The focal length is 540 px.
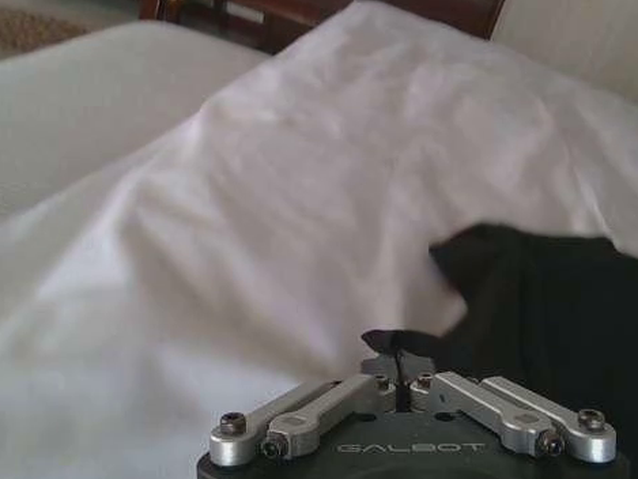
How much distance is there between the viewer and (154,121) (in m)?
0.858

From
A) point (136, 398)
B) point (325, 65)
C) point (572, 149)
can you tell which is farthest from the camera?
point (325, 65)

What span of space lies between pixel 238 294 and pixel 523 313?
16.1 cm

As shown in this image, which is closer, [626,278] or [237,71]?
[626,278]

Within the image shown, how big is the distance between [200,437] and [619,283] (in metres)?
0.321

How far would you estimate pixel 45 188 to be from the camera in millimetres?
638

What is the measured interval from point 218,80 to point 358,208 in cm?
78.8

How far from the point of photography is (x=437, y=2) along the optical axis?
2.648 meters

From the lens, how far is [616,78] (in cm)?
307.4

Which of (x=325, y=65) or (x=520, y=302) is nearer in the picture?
(x=520, y=302)

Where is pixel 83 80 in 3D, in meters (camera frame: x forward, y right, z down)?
(0.927, -0.389, -0.263)

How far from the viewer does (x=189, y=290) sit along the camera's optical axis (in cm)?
27.9

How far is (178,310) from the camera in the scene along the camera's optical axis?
258 mm

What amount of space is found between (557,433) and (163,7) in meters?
1.492

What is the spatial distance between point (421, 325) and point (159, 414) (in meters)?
0.159

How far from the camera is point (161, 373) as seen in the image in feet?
0.727

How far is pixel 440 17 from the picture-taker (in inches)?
105.45

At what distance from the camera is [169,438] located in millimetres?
203

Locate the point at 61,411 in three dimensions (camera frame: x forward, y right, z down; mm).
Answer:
(196, -90, 61)

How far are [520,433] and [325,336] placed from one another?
0.163m

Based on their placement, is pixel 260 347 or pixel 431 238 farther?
pixel 431 238

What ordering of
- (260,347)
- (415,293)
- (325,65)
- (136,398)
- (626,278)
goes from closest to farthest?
(136,398)
(260,347)
(415,293)
(626,278)
(325,65)

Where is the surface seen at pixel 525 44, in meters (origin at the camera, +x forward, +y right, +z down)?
(3.086, 1.224, -1.157)
